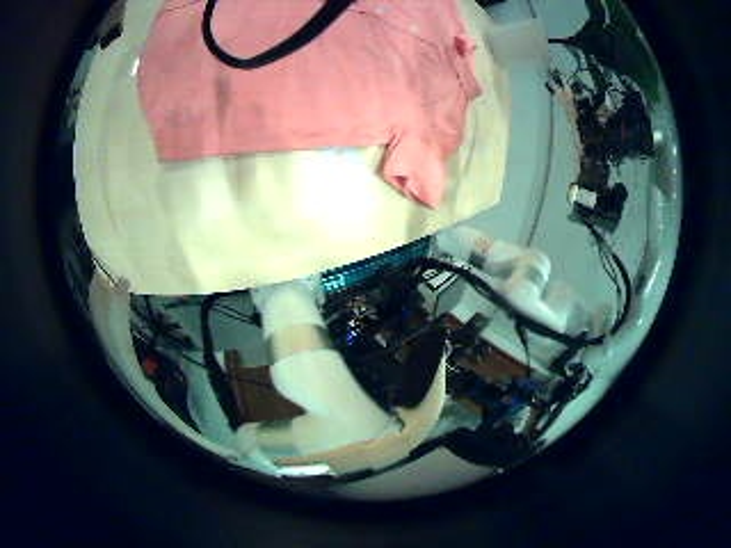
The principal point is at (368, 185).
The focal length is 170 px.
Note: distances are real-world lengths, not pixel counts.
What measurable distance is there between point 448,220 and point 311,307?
375 millimetres

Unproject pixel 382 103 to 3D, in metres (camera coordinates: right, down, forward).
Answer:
(0.022, -0.125, 0.251)

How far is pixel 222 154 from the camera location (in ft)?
0.520

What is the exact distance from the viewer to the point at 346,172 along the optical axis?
24.9cm

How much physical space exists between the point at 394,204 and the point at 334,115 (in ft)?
0.599

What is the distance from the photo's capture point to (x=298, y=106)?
0.631ft

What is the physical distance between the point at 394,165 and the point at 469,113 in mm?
299

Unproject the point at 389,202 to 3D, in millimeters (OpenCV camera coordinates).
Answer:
(38, 30, 305)

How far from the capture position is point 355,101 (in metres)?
0.229

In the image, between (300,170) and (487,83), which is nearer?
(300,170)

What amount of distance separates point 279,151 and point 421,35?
329 millimetres

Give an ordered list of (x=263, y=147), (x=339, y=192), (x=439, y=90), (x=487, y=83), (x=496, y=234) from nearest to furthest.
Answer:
(x=263, y=147) → (x=339, y=192) → (x=439, y=90) → (x=487, y=83) → (x=496, y=234)

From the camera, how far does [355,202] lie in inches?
10.55

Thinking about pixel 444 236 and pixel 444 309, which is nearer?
pixel 444 236

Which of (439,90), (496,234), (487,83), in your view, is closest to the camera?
(439,90)

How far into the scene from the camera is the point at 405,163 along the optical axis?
263 millimetres

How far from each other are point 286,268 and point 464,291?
1622 millimetres

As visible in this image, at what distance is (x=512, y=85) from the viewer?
742 mm

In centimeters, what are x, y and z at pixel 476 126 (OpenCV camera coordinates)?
(29.6, -16.0, 41.1)

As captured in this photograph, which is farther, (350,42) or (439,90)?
(439,90)

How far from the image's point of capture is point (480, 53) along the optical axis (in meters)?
0.374

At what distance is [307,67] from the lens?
0.184 metres

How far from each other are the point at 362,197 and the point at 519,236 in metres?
1.218
